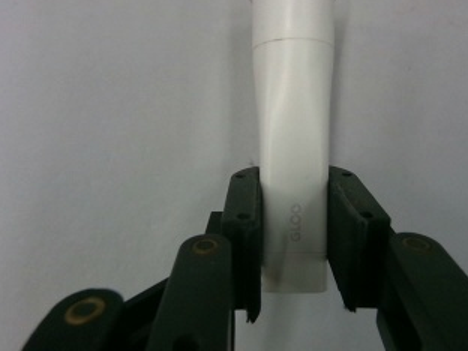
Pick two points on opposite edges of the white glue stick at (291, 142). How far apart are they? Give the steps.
Actual size ≈ 1.7 cm
Endpoints: (260, 142), (329, 142)
Apparent size = 329 - 260 = 69 px
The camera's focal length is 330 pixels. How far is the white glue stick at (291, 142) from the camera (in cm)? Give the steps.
Distance from the camera = focal length × actual size / apparent size = 330 × 1.7 / 69 = 8.1 cm
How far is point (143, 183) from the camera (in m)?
0.119
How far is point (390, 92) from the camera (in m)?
0.111
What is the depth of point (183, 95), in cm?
11.7
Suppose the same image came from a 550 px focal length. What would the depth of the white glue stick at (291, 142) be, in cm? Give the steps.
Distance from the camera = focal length × actual size / apparent size = 550 × 1.7 / 69 = 13.6 cm
